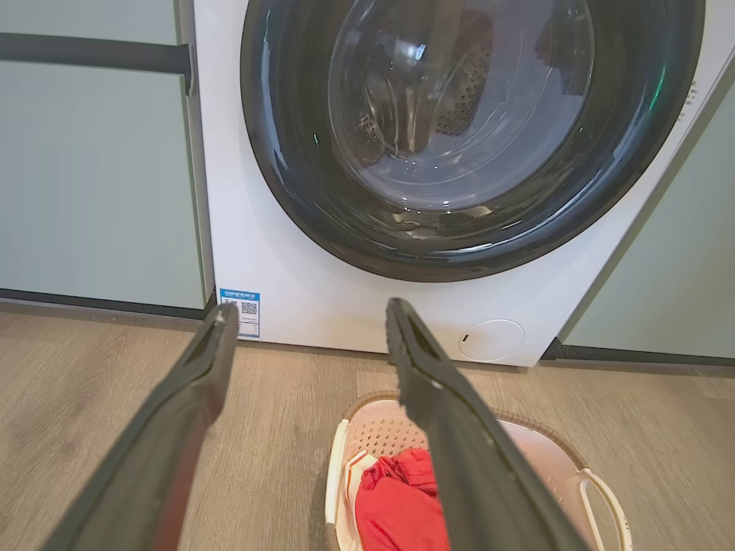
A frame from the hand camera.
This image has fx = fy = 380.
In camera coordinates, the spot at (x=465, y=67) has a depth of 0.449 m.
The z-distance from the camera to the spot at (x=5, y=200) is 0.479 m.
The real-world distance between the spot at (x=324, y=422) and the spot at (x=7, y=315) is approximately 0.655 m.
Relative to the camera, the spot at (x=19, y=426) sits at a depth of 0.500 m.
